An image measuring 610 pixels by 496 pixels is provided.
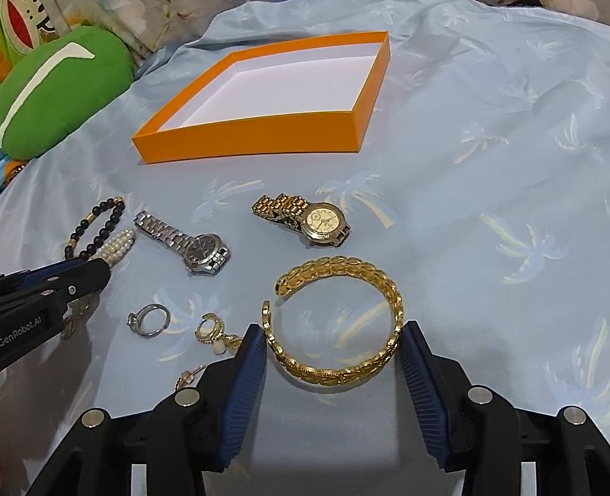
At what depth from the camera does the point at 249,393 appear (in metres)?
0.10

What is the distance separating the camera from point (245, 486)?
0.10 m

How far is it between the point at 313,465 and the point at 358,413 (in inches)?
1.01

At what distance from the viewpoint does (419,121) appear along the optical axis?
0.735ft

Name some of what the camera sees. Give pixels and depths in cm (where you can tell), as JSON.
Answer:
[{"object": "silver ring", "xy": [149, 319]}, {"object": "silver watch", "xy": [186, 241], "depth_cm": 18.9}, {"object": "orange box", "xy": [245, 138], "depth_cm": 23.3}, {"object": "gold watch", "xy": [310, 220], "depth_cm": 16.9}, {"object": "gold cuff bangle", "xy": [337, 319]}]

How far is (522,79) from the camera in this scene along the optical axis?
234 millimetres

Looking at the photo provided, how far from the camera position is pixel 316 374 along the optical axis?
0.12 meters

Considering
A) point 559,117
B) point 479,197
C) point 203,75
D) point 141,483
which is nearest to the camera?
point 141,483

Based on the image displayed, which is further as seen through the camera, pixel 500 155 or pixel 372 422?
pixel 500 155

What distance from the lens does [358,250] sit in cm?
16.0

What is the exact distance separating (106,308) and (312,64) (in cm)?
33.3

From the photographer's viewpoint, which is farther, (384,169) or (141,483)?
(384,169)

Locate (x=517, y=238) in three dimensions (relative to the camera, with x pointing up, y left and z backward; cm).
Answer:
(0.5, -10.4, -14.0)

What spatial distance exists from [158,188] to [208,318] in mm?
146

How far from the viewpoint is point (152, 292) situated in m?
0.17

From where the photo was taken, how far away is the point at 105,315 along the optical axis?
0.567 feet

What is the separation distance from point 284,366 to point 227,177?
0.15m

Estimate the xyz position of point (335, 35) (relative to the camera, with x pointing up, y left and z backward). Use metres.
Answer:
(0.245, -0.031, -0.328)
